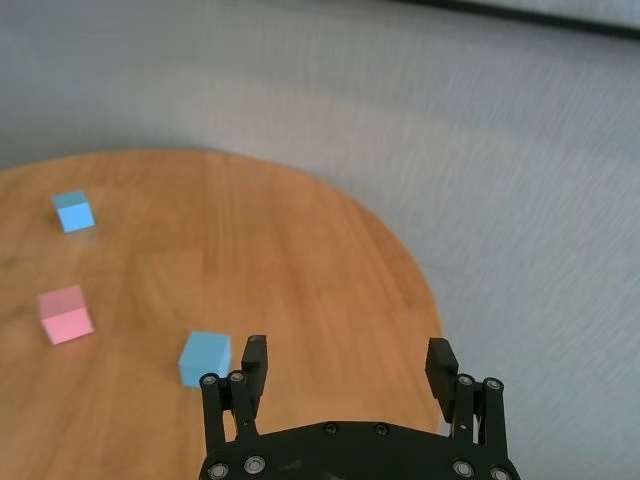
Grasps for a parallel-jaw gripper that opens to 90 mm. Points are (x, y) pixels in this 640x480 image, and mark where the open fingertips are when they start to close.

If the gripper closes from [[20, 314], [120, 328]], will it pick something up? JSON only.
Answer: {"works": true}

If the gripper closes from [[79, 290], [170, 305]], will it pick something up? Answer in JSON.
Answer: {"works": false, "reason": "slips"}

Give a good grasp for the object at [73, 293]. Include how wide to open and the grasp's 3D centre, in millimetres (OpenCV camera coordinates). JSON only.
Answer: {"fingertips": [[32, 333], [103, 310]], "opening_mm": 52, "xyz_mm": [-210, 66, 327]}

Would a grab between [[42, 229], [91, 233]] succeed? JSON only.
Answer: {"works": false, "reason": "slips"}

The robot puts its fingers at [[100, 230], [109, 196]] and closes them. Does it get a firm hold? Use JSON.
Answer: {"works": false, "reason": "slips"}

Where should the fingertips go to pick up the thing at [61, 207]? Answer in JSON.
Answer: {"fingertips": [[49, 224], [101, 212]]}

